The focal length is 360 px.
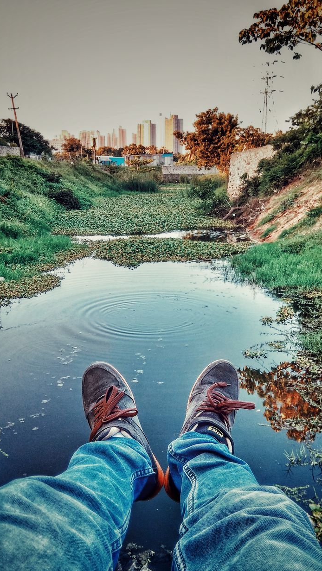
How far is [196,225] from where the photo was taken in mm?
10296

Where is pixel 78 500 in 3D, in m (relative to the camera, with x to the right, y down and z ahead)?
(-0.25, 0.64, 1.08)

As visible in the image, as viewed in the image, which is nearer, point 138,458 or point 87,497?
point 87,497

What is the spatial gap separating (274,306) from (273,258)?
80.1 inches

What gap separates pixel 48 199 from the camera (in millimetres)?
12919

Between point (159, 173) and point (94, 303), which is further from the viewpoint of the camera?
point (159, 173)

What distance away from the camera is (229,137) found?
22753mm

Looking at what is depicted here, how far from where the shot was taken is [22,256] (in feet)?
19.1

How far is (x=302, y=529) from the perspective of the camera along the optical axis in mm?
901

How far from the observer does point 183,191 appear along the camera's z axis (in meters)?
21.0

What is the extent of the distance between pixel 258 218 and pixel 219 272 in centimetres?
538

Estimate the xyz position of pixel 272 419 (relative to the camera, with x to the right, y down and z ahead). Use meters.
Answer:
(0.63, 0.76, 2.03)

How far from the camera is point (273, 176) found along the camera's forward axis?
1036cm

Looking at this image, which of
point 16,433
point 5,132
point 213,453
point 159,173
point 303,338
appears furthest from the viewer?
point 5,132

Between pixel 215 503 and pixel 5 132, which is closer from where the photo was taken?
pixel 215 503

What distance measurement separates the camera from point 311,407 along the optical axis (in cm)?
207

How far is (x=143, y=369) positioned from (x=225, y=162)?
22.4m

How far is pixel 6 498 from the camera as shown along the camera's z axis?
3.00 feet

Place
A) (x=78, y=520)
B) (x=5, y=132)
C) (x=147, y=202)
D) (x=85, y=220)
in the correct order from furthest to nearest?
1. (x=5, y=132)
2. (x=147, y=202)
3. (x=85, y=220)
4. (x=78, y=520)

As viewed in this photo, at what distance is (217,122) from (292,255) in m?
19.9

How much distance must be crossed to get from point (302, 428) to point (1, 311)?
3.05 m

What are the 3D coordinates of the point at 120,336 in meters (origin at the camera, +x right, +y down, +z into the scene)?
(-0.35, 0.44, 3.14)

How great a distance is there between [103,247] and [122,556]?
6131 mm
